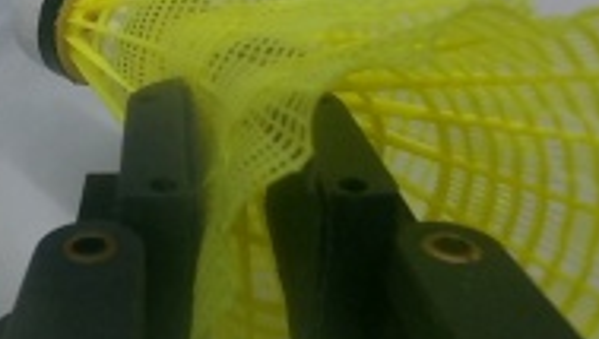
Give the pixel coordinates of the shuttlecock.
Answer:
(381,80)

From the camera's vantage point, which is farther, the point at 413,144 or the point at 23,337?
the point at 413,144

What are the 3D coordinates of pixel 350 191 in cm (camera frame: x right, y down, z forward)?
(0.5, 0.2, 7.7)

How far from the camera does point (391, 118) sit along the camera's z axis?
0.16 metres

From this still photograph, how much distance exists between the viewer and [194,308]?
81mm

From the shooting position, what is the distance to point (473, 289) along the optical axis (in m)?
0.07

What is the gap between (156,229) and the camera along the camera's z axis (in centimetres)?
7.5

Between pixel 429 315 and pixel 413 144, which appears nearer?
pixel 429 315

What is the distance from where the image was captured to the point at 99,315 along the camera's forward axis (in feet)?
0.20

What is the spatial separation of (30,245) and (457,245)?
13.2 centimetres

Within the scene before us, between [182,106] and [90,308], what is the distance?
0.126ft

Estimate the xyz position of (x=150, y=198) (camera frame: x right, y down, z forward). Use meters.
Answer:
(-0.016, 0.003, 0.074)

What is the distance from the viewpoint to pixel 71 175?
0.19m

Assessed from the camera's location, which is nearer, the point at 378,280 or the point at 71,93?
the point at 378,280

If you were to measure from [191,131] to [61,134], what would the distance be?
0.392 feet

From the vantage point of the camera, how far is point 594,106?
11.8 cm

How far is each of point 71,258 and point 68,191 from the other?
12.5 cm

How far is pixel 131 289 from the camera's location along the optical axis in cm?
6.3
